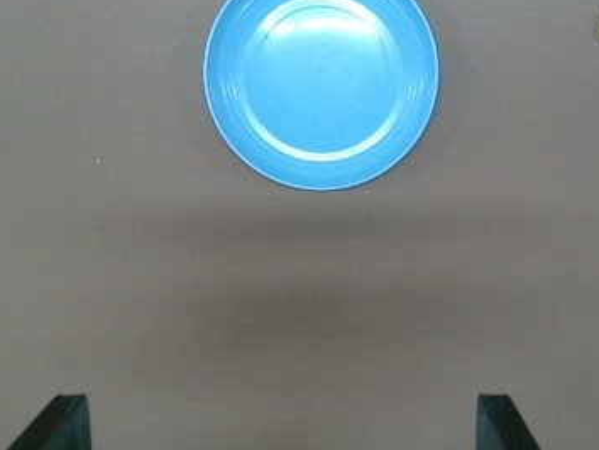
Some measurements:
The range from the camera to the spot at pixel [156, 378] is 64.3 centimetres.
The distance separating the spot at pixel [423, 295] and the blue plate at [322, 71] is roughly 22.4 centimetres.
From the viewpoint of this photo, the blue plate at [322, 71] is 55.6 centimetres away.
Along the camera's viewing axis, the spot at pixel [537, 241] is 58.9 centimetres out.
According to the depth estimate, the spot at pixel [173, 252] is 61.1 centimetres from the camera.
